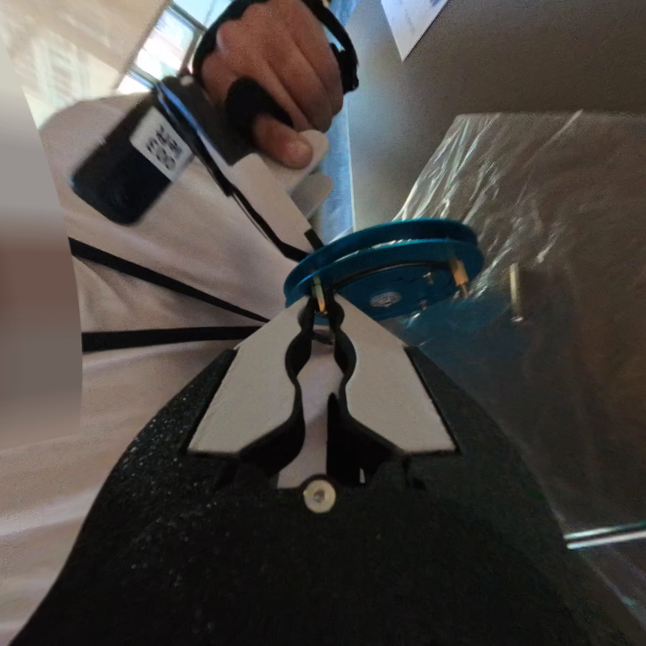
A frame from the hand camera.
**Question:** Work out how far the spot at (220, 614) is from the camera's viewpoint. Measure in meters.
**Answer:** About 0.039 meters

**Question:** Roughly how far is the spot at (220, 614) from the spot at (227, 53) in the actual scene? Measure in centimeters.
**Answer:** About 23.4 centimeters

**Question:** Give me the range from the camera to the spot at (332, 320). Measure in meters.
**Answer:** About 0.124 meters

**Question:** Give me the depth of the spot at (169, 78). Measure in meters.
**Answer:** About 0.163 meters

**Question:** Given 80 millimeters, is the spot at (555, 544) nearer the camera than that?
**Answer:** Yep

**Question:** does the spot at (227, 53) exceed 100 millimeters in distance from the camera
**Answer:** Yep

